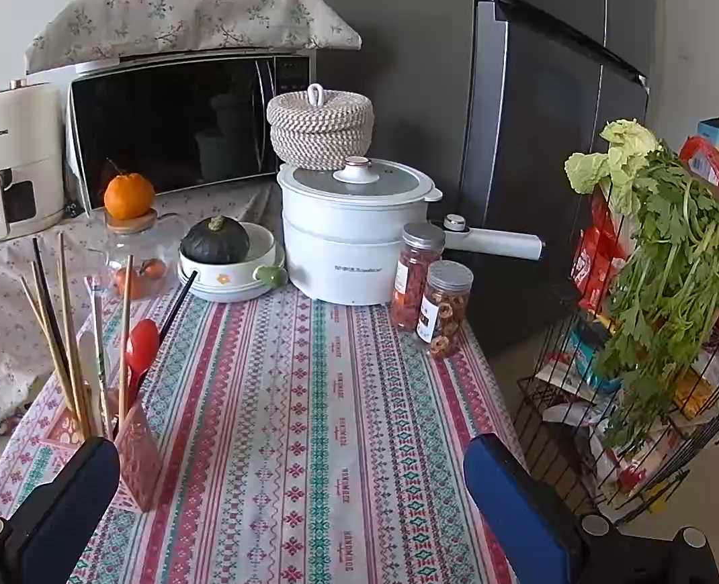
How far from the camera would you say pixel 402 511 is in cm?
34.8

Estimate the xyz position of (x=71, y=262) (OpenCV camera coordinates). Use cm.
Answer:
(-54.5, -6.6, 65.3)

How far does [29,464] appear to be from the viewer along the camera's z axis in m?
0.315

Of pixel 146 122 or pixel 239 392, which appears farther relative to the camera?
pixel 146 122

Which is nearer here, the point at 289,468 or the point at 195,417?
the point at 289,468

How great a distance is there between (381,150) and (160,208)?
0.490 m

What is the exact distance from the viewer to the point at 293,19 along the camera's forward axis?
0.625 metres

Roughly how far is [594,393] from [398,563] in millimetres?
363

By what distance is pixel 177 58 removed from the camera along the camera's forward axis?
573 millimetres

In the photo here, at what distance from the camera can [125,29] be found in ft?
1.561

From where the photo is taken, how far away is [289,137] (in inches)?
22.93

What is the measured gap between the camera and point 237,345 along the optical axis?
0.529 m

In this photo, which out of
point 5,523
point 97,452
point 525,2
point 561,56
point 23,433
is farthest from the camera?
point 561,56

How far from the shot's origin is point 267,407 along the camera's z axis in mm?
448

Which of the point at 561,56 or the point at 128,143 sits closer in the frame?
the point at 128,143

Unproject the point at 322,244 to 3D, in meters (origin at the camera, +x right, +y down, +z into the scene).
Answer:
(-0.050, -0.066, 0.565)

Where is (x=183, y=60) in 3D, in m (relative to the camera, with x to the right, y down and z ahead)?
(-0.281, -0.404, 0.579)

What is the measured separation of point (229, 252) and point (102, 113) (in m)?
0.332

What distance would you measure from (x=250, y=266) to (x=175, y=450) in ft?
0.935

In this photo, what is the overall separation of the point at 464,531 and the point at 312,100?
0.615 meters

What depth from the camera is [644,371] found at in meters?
0.331

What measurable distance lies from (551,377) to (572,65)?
0.621m

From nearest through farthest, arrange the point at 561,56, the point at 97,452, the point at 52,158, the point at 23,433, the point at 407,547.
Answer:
the point at 97,452 < the point at 407,547 < the point at 23,433 < the point at 52,158 < the point at 561,56
